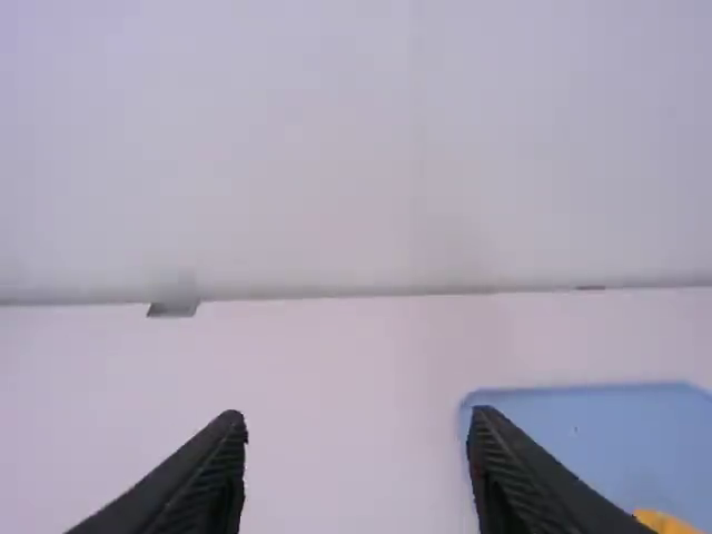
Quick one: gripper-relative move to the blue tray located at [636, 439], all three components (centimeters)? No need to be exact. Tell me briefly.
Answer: 27 cm to the right, 26 cm down and 24 cm forward from the fingertips.
